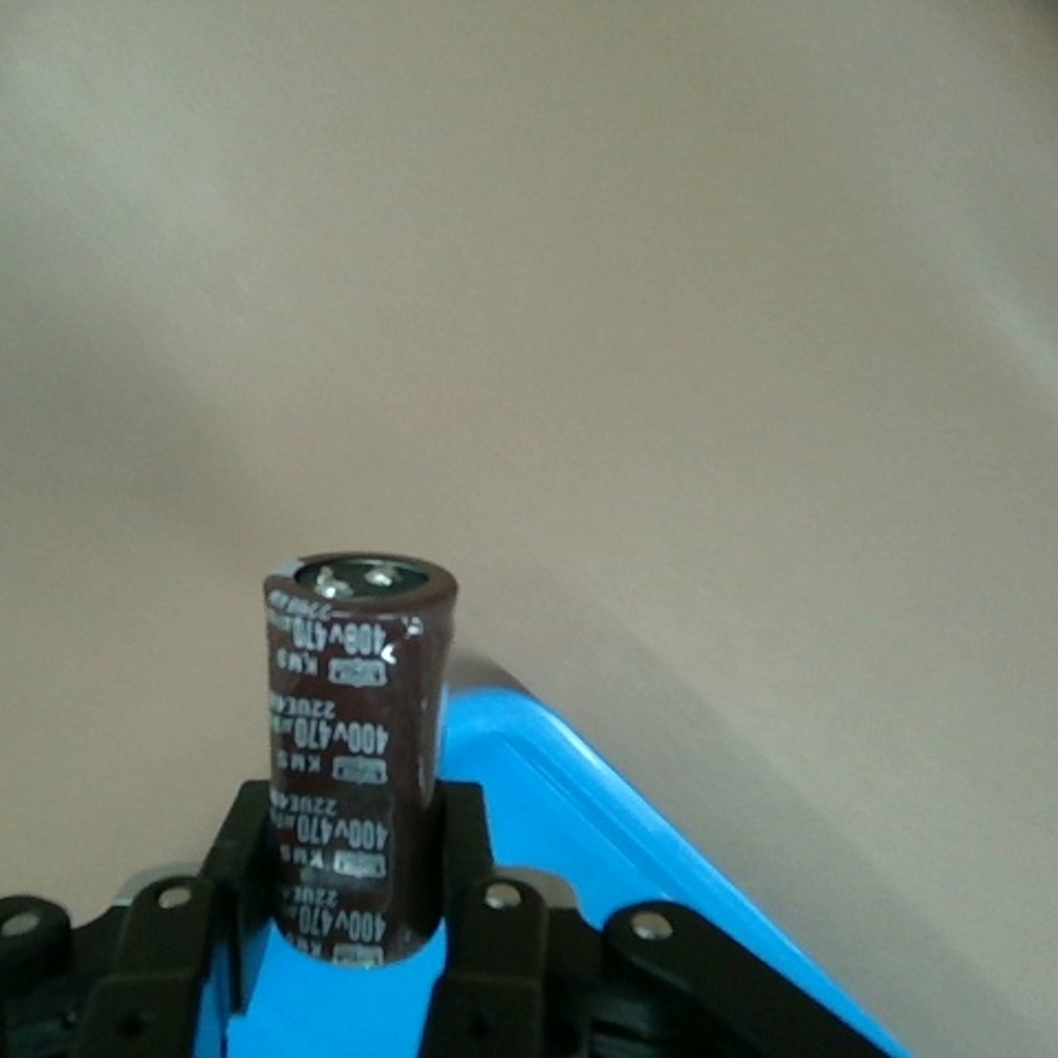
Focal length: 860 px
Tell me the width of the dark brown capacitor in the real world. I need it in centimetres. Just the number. 2.6
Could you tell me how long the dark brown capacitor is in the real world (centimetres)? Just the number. 6.6
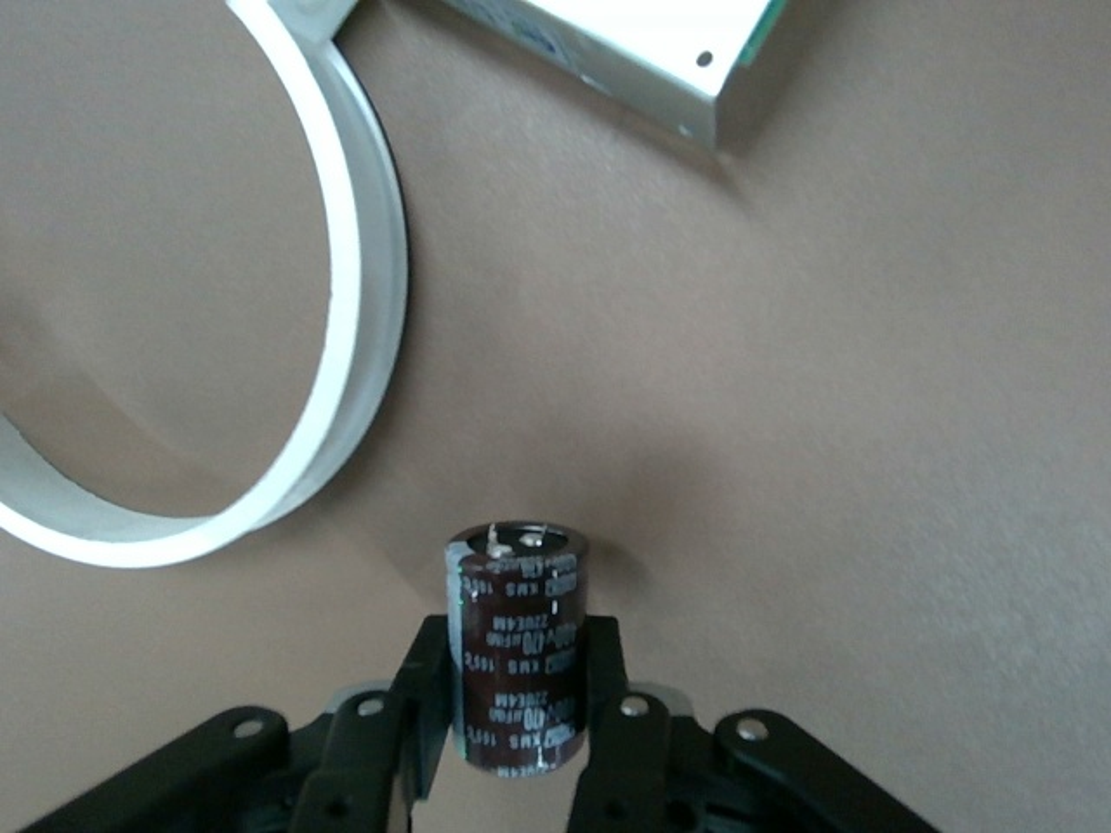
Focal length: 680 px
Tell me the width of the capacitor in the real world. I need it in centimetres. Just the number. 2.7
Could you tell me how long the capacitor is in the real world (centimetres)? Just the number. 5.3
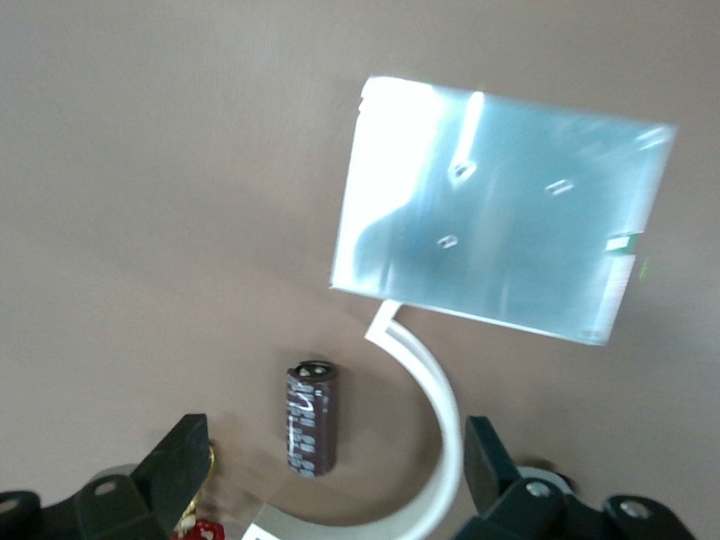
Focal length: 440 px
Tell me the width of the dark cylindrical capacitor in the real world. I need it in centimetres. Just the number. 3.1
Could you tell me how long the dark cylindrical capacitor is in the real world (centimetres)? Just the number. 6.7
